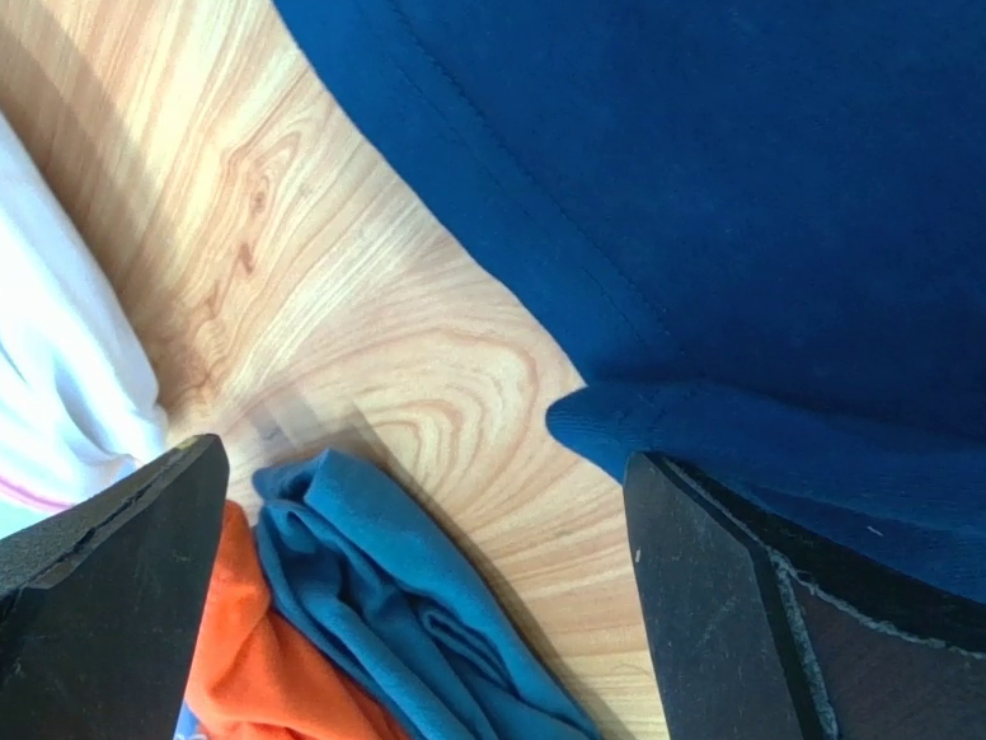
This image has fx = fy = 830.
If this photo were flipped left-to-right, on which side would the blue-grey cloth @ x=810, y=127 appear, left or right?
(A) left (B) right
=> A
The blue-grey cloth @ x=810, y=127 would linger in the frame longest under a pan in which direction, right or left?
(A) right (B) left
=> A
